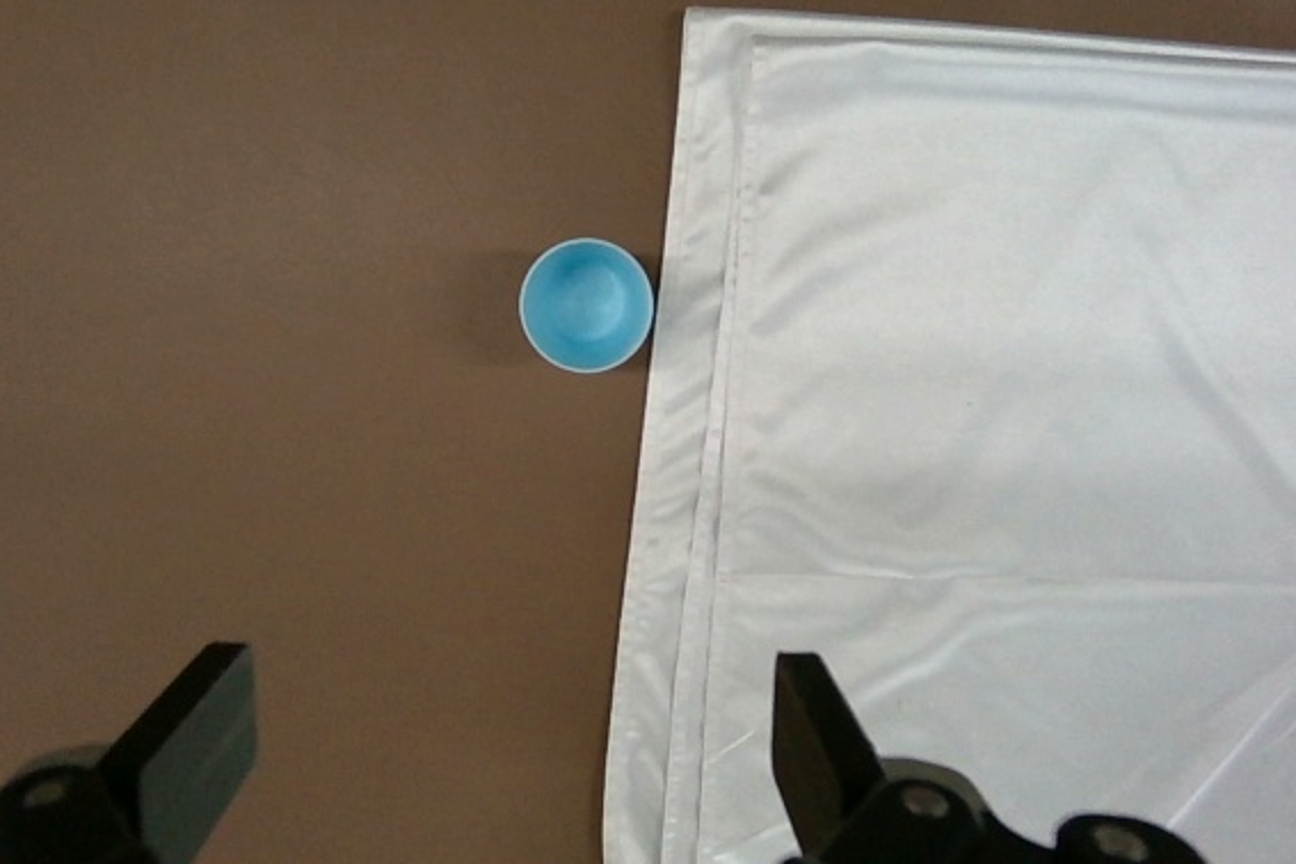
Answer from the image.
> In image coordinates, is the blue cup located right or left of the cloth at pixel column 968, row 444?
left
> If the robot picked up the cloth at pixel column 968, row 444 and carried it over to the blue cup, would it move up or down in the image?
up
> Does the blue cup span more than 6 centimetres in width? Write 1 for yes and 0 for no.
1
